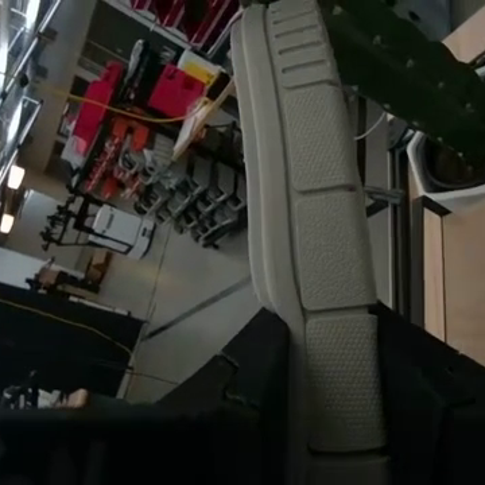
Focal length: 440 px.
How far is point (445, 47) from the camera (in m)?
0.332
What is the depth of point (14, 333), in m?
4.027
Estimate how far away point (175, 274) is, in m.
4.666
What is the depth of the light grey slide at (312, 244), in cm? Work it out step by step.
Actual size ≈ 2.6 cm
Endpoints: (250, 251), (368, 238)
Size in pixels = √((368 - 250)² + (251 - 238)²) = 119 px
Depth = focal length · actual size / size in pixels = 440 · 2.6 / 119 = 9.6 cm
